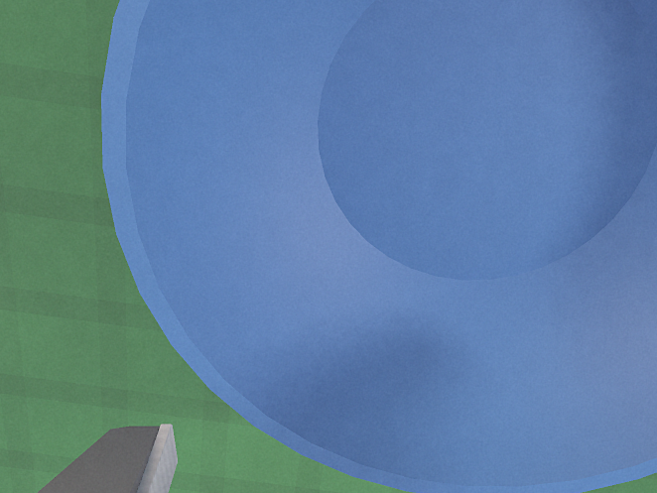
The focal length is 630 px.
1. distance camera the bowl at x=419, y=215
About 111 mm.
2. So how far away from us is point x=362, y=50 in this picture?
About 99 mm.
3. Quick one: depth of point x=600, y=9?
About 94 mm.
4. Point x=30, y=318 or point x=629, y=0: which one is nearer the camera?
Point x=629, y=0.
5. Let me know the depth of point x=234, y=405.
About 96 mm.
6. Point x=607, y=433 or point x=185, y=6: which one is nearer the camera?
Point x=185, y=6.
